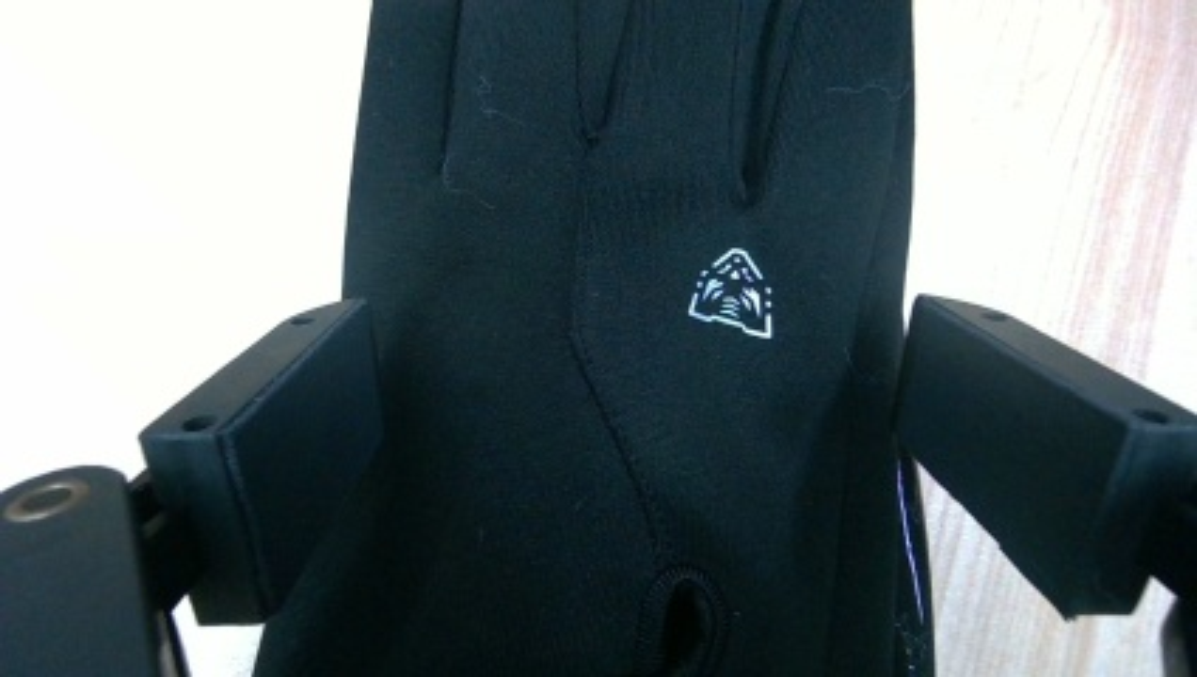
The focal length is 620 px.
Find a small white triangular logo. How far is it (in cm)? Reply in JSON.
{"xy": [732, 294], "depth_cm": 10.5}
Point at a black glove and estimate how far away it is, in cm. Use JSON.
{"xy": [622, 351], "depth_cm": 10.3}
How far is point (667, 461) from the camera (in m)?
0.098
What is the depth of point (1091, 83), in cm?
13.7
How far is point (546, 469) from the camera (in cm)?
9.9
